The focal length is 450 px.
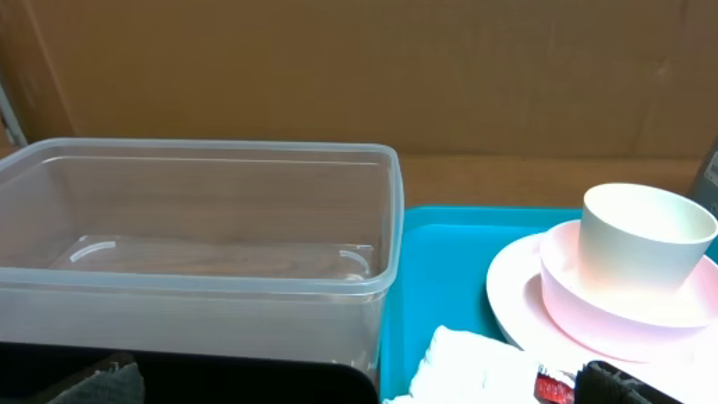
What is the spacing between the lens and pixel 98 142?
39.4 centimetres

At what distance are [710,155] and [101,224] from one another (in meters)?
0.587

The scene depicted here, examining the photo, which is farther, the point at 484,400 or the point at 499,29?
the point at 499,29

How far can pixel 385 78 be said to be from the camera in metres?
0.581

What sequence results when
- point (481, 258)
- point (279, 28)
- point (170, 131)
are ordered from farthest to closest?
1. point (170, 131)
2. point (279, 28)
3. point (481, 258)

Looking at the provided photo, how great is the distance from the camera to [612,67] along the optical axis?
0.546 m

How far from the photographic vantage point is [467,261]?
0.398m

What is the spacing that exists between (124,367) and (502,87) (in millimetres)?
560

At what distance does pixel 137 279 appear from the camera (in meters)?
0.235

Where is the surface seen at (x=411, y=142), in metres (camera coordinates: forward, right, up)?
(0.620, 0.072, 0.080)

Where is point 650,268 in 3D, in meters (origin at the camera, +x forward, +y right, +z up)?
(0.271, 0.177, -0.040)

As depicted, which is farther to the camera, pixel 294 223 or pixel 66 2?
pixel 66 2

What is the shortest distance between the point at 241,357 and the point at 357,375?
2.62 inches

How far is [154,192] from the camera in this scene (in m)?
0.410

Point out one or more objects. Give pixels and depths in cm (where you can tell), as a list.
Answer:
- red foil wrapper (554, 387): 23.6 cm
- small white cup (646, 238): 26.4 cm
- brown cardboard wall (360, 50): 56.7 cm
- crumpled white napkin (467, 394): 23.2 cm
- clear tub (193, 231)

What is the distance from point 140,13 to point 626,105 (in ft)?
2.048

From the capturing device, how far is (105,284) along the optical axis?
0.235m

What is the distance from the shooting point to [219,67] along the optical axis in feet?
1.974
